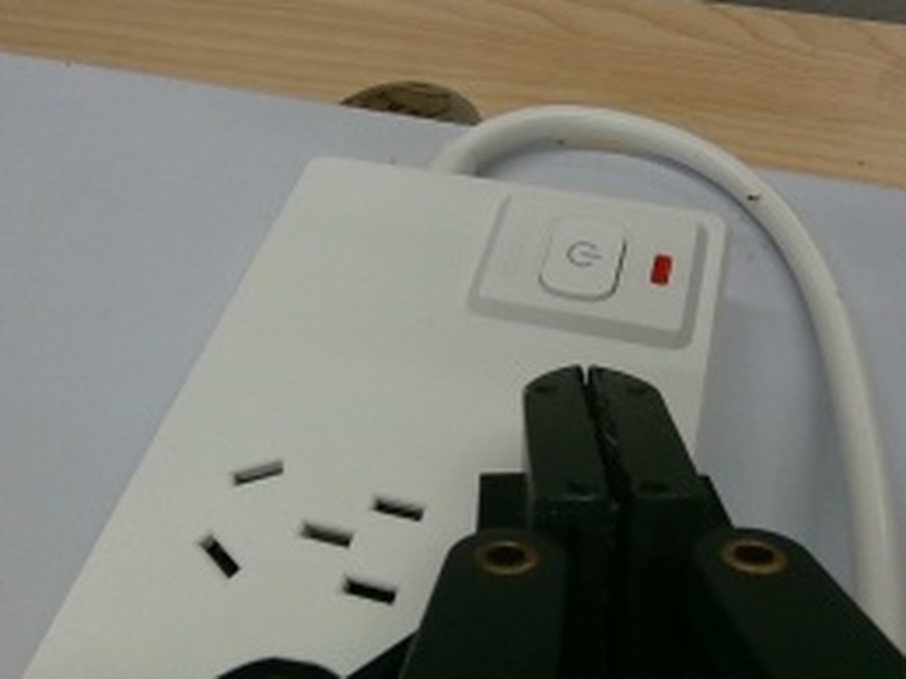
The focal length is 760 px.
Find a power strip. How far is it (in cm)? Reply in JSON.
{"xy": [435, 285], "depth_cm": 13.6}
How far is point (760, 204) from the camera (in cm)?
16.9
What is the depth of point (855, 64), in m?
0.234
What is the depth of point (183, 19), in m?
0.262
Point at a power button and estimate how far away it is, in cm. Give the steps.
Location: (585, 250)
Edge pixels: (551, 250), (618, 267)
Size in the image = sqrt((618 - 551)^2 + (267 - 250)^2) = 69 px
Actual size: about 1.2 cm
Depth = focal length * actual size / size in the image = 760 * 1.2 / 69 = 13.2 cm
